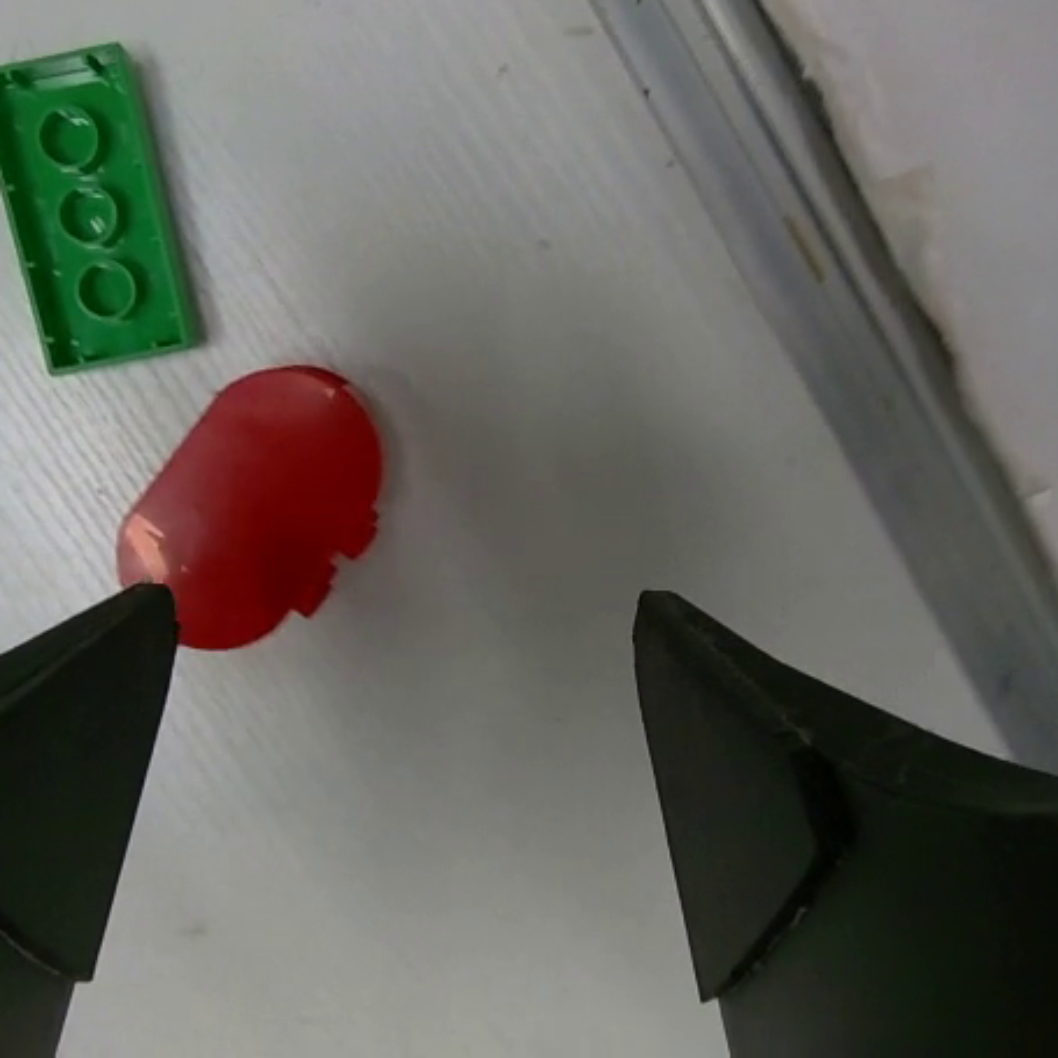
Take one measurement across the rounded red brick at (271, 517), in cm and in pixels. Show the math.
Physical size ≈ 4.0 cm
Edges: (177, 447), (337, 567)
Size in pixels = √((337 − 177)² + (567 − 447)²) = 200 px
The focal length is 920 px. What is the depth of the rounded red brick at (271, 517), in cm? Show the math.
Depth = focal length × physical size ÷ size in pixels = 920 × 4.0 ÷ 200 = 18.4 cm
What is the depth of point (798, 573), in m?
0.23
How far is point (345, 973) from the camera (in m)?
0.24
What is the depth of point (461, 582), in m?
0.22
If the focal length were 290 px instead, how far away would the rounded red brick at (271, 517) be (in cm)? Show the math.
Depth = focal length × physical size ÷ size in pixels = 290 × 4.0 ÷ 200 = 5.8 cm
